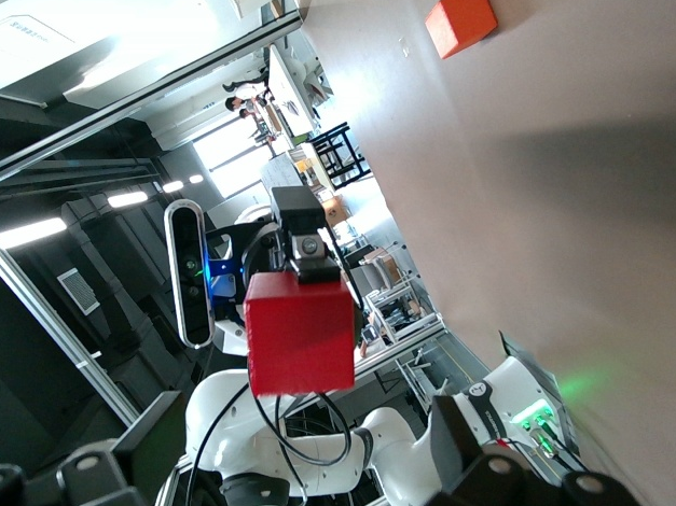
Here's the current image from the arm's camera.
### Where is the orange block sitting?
on the pale tabletop

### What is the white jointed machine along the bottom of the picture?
robot

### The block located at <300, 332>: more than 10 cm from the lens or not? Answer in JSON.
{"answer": true}

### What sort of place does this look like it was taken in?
lab

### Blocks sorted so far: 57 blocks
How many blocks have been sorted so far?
So far, 57 blocks have been sorted.

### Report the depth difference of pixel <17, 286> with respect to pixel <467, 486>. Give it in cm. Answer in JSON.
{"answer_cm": 121.6}

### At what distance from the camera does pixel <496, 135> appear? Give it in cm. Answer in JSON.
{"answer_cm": 54.6}

